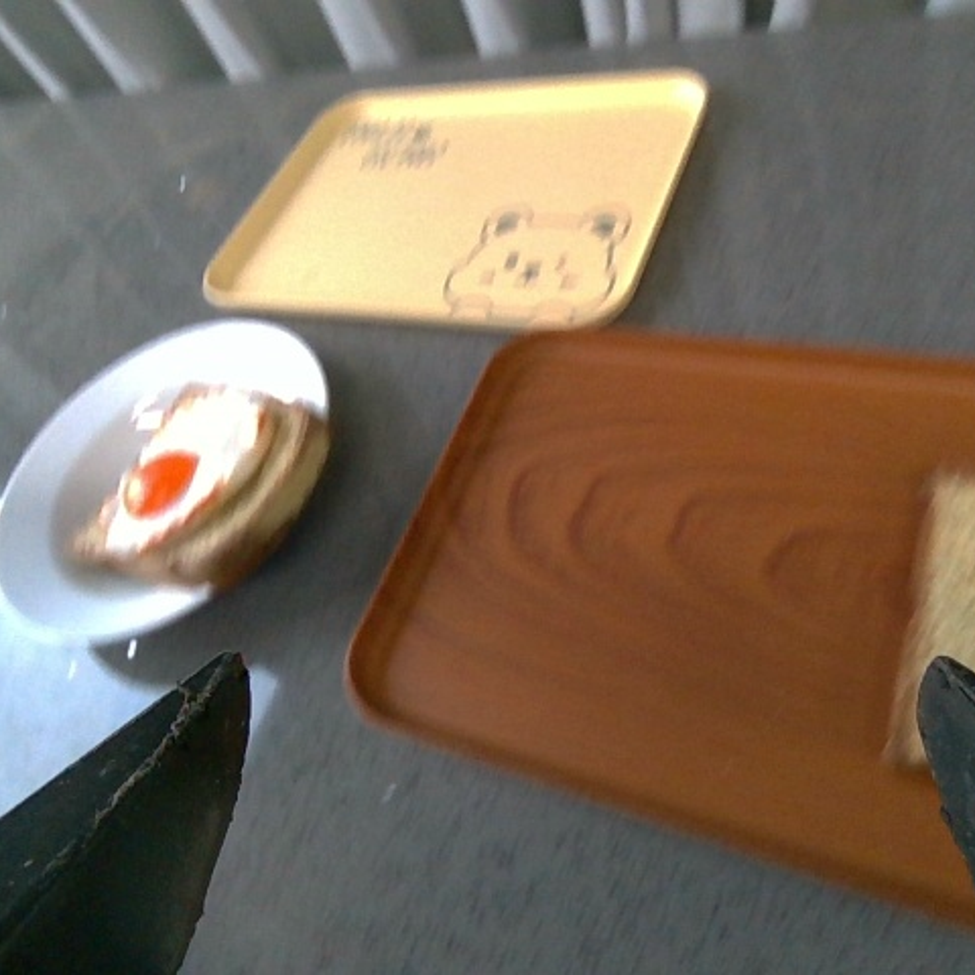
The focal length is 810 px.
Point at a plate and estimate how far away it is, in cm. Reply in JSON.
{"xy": [74, 462], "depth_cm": 46.3}
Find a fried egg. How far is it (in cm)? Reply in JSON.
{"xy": [204, 451], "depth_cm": 38.1}
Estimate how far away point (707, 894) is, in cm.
27.2
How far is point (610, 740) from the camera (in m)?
0.308
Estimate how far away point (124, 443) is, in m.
0.467
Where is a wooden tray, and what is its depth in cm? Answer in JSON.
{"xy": [642, 604], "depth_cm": 33.4}
